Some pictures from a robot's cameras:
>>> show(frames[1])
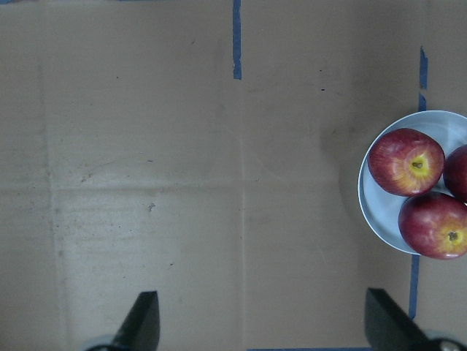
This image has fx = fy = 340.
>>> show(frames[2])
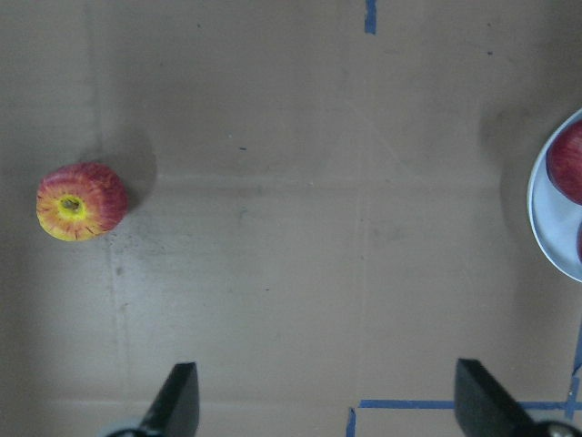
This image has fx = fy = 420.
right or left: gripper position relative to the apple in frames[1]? left
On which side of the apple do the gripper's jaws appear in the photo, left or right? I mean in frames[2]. right
